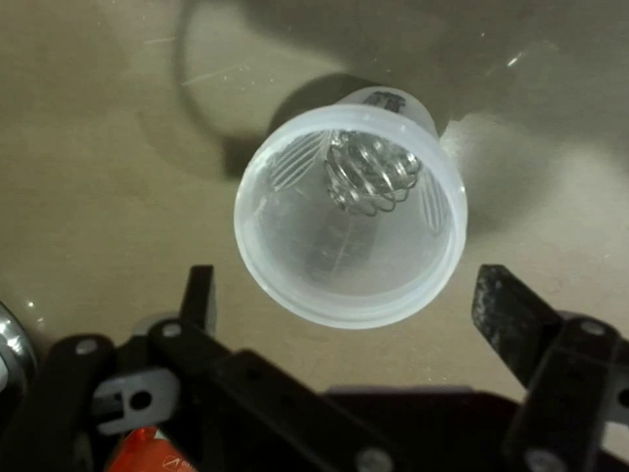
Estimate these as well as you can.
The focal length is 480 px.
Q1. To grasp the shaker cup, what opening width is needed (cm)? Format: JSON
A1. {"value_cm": 9.3}

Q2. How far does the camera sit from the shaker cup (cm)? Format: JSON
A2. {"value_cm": 20.8}

